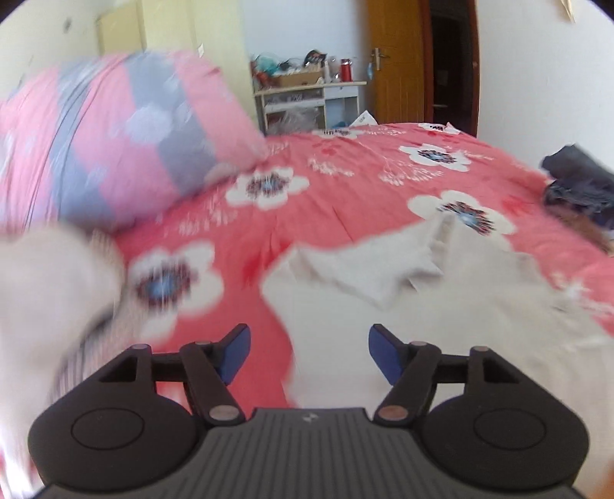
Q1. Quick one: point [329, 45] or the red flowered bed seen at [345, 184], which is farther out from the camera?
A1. Point [329, 45].

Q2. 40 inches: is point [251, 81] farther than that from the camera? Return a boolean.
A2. True

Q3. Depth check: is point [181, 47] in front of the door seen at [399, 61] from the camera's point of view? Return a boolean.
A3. True

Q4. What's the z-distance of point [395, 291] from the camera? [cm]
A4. Approx. 39.3 centimetres.

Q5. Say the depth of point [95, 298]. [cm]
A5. Approx. 33.0 centimetres.

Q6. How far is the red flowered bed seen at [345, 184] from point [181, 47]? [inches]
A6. Approx. 67.4 inches.

